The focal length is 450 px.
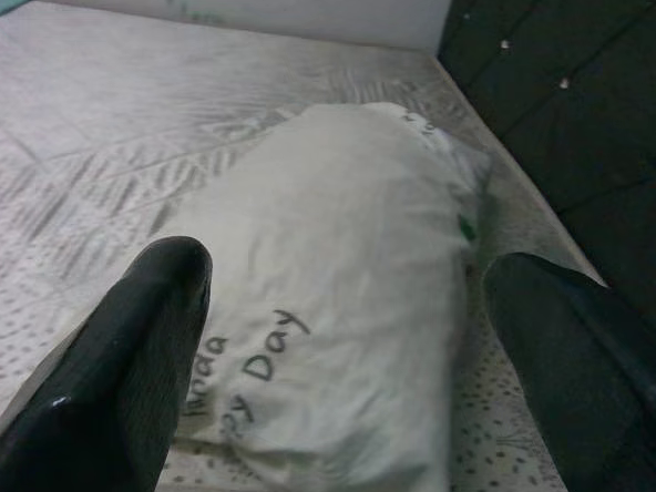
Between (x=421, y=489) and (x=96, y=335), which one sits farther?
(x=421, y=489)

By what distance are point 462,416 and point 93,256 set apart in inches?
19.33

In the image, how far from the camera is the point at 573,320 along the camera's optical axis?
0.075 m

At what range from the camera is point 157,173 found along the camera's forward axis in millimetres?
748

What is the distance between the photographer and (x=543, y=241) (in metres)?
0.766

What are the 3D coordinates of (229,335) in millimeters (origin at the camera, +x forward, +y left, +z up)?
(369, 80, -73)

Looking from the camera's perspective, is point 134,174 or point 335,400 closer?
point 335,400

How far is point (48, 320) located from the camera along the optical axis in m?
0.500

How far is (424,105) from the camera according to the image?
1.135m

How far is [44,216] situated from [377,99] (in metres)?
0.791

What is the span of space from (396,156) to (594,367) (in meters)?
0.517

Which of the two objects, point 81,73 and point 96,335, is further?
point 81,73

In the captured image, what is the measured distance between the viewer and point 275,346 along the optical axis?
363 mm

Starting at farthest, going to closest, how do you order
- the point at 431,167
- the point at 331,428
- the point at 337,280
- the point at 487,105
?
the point at 487,105, the point at 431,167, the point at 337,280, the point at 331,428

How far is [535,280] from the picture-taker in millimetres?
89

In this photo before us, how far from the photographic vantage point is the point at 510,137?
989 mm

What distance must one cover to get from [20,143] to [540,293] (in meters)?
0.892

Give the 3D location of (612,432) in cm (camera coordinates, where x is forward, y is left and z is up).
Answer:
(6.6, -4.1, -2.7)

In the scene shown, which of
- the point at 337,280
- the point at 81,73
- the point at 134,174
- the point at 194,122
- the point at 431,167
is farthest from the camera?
the point at 81,73

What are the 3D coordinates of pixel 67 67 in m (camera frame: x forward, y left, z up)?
(1.012, 0.594, 0.408)

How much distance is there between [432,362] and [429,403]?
3.7 cm

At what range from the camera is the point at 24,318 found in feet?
1.633

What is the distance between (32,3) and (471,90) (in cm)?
128.0
